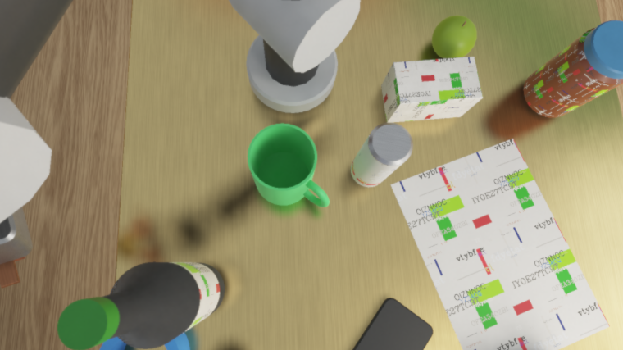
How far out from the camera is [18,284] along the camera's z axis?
3.639 ft

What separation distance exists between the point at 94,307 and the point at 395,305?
39.9 centimetres

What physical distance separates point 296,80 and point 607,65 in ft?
1.278

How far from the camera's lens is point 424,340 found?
0.513m

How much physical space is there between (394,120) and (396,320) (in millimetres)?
292

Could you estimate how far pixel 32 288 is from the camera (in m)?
1.109

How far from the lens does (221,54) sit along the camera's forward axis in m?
0.601

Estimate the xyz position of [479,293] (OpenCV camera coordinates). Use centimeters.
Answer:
(23.8, 16.9, 54.0)

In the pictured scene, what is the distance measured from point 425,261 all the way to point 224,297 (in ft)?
0.956

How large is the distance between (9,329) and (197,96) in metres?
1.049

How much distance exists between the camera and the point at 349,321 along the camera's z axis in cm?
52.0

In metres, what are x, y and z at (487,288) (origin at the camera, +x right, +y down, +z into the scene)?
(0.251, 0.162, 0.543)

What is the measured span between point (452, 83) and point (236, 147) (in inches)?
12.71

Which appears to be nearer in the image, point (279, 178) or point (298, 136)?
point (298, 136)

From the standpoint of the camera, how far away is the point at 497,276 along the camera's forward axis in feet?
1.797

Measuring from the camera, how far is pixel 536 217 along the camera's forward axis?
57.2cm

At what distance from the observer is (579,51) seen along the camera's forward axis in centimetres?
50.0

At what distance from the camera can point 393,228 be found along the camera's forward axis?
0.554m

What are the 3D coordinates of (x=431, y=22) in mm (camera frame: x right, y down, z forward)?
(199, -253, 638)
